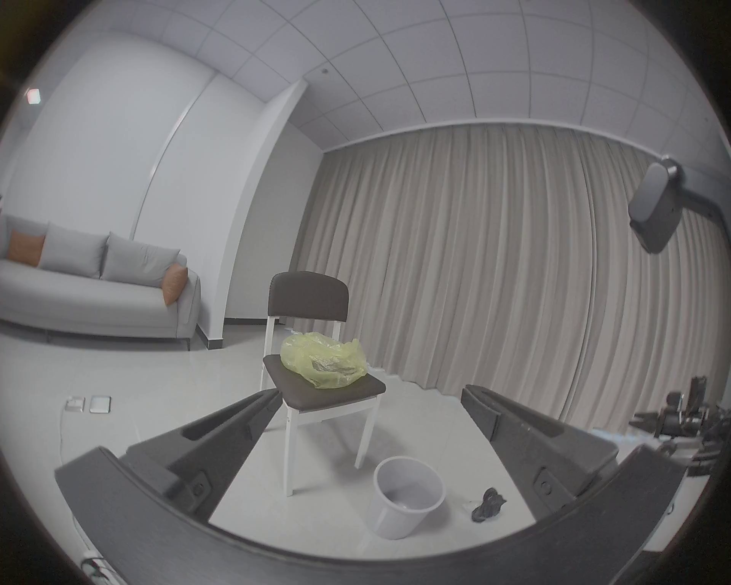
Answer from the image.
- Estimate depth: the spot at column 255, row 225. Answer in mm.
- Approximately 2275mm.
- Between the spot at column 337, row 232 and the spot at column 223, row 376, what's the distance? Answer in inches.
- Close to 78.9in.
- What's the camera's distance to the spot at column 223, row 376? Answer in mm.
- Close to 1114mm.
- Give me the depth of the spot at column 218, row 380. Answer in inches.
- It's 41.1in away.
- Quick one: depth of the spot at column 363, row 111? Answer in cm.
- 195.0cm or so.
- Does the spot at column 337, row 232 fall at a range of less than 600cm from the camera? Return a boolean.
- True
